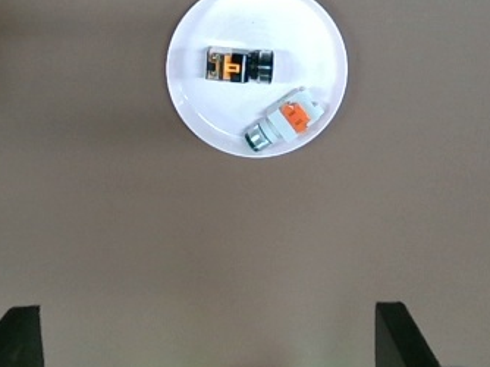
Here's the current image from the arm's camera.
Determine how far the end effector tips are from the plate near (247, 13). My estimate: 44.0 centimeters.
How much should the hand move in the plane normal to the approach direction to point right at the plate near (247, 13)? Go 1.7 centimeters to the right and 10.6 centimeters up.
